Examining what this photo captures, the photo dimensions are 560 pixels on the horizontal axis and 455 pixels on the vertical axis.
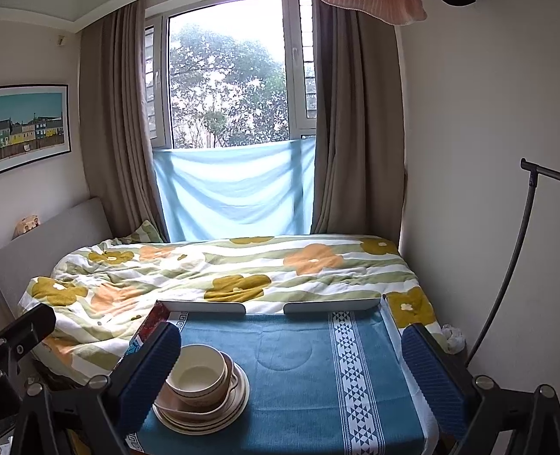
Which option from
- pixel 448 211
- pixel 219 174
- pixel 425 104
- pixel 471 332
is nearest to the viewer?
pixel 471 332

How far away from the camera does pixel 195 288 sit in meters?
1.13

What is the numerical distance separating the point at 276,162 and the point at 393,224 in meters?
0.86

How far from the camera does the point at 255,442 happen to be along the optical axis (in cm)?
33.2

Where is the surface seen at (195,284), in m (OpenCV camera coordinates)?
(-0.392, 0.258, 1.154)

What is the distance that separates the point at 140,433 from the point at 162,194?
173.1 cm

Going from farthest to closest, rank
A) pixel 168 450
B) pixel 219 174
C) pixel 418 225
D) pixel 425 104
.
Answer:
pixel 219 174
pixel 418 225
pixel 425 104
pixel 168 450

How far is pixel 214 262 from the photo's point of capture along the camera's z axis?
1.36m

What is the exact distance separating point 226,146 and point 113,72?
3.418 ft

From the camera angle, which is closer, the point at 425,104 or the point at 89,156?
the point at 425,104

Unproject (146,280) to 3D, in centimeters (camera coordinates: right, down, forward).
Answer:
(-66.9, 25.0, 118.8)

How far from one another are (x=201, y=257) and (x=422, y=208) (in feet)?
3.94

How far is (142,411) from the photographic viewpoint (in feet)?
0.23

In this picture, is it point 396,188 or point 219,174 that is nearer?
point 396,188

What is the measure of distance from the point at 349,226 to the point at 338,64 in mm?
1016

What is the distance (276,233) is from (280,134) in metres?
0.69

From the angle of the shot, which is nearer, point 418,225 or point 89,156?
point 418,225

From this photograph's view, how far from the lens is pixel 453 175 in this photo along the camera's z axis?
0.91 metres

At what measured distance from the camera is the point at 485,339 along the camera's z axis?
0.64 m

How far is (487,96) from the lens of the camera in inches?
23.27

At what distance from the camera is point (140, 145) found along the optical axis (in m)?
1.59

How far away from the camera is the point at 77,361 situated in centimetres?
66.0

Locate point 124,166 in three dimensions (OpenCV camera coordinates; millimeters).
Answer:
(-1095, -448, 1599)
